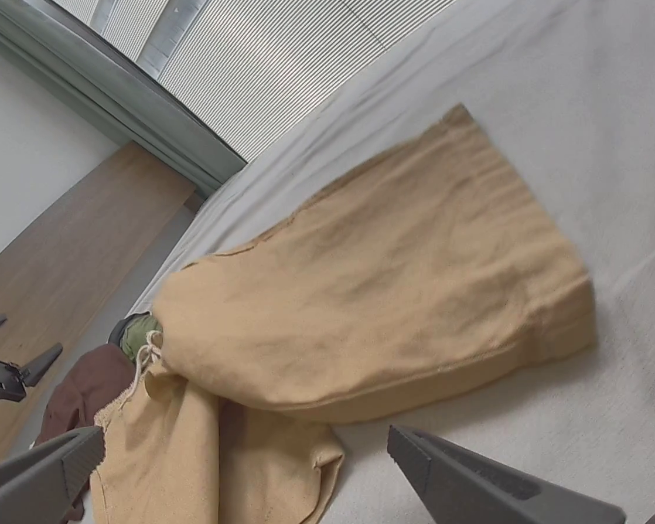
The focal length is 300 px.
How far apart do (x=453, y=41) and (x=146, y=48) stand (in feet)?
3.90

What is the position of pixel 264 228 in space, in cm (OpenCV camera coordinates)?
(-8.9, -4.9, 43.1)

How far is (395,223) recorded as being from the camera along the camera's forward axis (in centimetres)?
21.2

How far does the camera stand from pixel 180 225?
1.18 metres

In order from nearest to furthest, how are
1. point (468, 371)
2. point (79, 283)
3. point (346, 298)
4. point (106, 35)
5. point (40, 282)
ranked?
point (468, 371) < point (346, 298) < point (40, 282) < point (79, 283) < point (106, 35)

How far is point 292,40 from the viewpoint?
92.7 centimetres

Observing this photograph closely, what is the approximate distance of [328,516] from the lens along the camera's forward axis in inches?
4.23

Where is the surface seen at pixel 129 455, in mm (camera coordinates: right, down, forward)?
(-189, 199, 226)

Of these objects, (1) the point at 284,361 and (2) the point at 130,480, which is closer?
(1) the point at 284,361

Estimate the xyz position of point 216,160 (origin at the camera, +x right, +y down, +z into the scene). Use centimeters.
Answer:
(-45.8, -44.2, 120.5)

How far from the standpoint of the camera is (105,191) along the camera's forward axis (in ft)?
3.16

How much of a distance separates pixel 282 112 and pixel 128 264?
832mm

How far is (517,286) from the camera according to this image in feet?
0.35

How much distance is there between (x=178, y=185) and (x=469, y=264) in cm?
136.5

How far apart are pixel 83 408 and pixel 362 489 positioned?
452 millimetres

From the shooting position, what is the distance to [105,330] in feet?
2.57

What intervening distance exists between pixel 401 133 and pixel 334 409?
294mm

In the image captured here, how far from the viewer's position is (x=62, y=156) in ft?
2.94

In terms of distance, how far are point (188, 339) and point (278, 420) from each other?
0.08m

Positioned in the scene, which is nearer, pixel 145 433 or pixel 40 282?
pixel 145 433

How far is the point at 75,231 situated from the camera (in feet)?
2.69

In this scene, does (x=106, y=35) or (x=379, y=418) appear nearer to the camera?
(x=379, y=418)

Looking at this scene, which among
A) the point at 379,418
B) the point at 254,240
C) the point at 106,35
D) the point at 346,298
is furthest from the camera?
the point at 106,35
